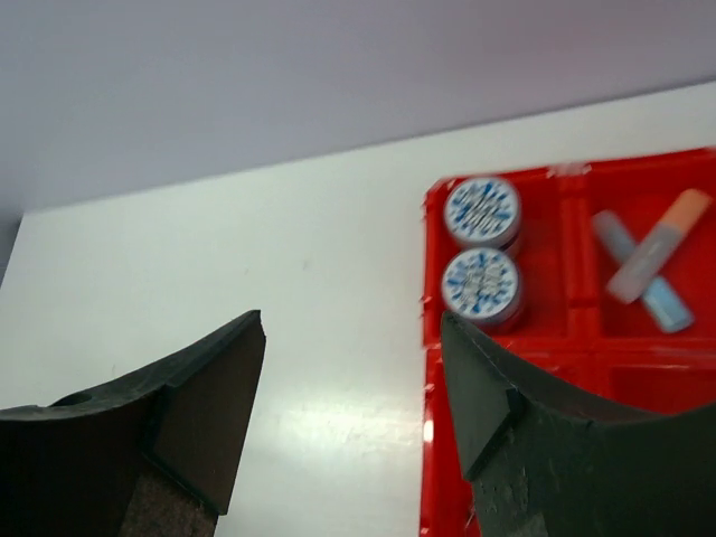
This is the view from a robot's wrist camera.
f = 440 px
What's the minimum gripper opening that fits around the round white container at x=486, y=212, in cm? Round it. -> Around 7 cm across.
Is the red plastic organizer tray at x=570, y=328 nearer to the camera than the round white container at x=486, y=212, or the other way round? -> The red plastic organizer tray is closest.
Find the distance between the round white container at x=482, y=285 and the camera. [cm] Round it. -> Roughly 36 cm.
